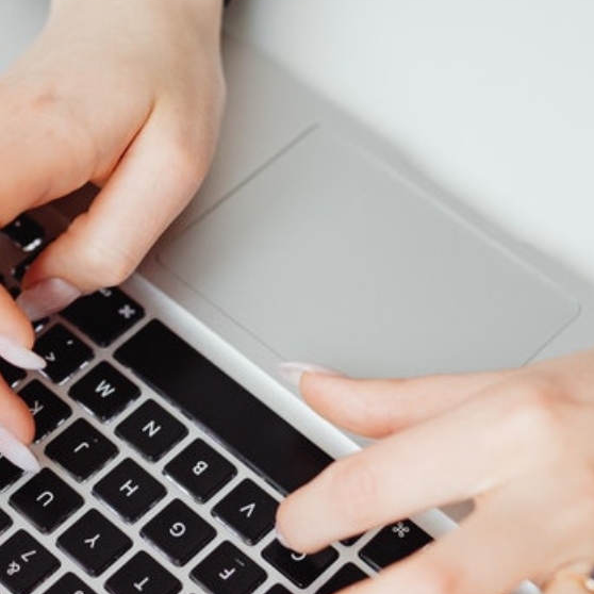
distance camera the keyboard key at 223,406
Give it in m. 0.724 meters.
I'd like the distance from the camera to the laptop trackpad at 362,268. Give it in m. 0.747 meters.
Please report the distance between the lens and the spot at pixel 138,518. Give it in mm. 706 millimeters.
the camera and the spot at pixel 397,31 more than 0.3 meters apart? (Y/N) Y.
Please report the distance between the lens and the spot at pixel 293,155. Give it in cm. 77.7 centimeters.
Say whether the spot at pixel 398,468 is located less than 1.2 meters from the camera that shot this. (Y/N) Y.
